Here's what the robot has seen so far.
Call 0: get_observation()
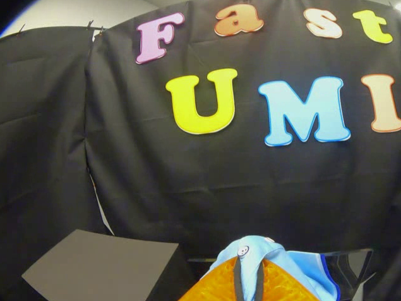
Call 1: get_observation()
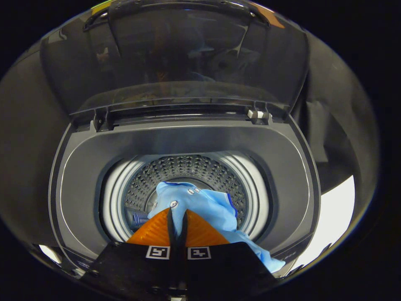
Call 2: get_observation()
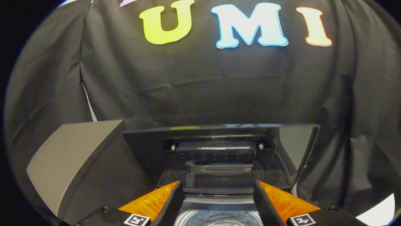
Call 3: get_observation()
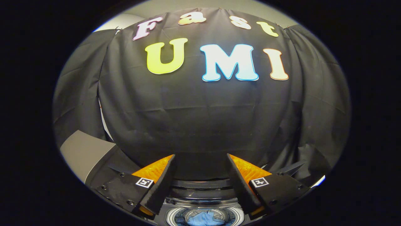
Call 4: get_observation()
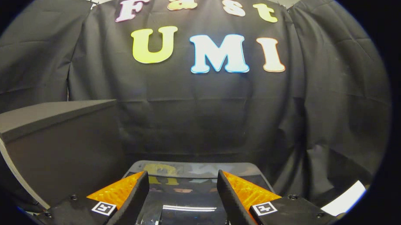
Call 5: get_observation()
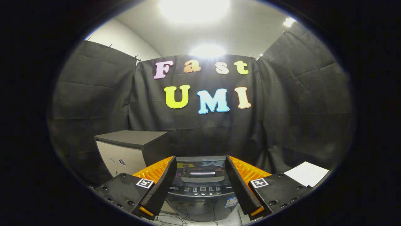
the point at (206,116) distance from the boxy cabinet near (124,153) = 93 cm
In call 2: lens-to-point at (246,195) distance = 28 cm
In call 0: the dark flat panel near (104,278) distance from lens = 31 cm
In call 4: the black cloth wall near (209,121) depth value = 86 cm
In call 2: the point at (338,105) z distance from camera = 61 cm
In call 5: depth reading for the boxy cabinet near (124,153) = 32 cm
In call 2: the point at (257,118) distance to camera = 79 cm
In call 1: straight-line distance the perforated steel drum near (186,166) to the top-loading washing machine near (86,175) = 16 cm
